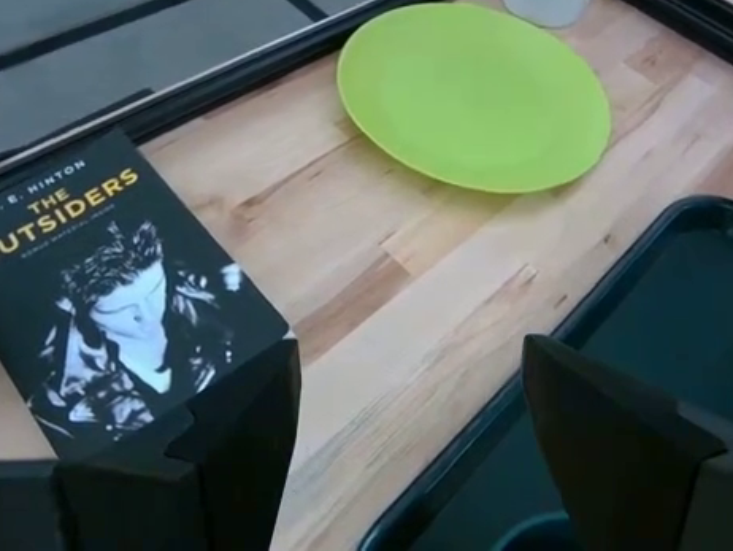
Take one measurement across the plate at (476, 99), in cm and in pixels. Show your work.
Physical size ≈ 25.4 cm
Edges: (341, 53), (606, 141)
Size in the image = √((606 − 341)² + (141 − 53)²) = 279 px
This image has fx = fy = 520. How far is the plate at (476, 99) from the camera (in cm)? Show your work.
Distance from the camera = focal length × physical size / size in the image = 520 × 25.4 / 279 = 47.3 cm
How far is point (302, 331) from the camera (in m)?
0.346
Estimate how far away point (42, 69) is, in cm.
184.4
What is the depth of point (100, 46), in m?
1.946
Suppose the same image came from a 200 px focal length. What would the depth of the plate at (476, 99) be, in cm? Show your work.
Distance from the camera = focal length × physical size / size in the image = 200 × 25.4 / 279 = 18.2 cm
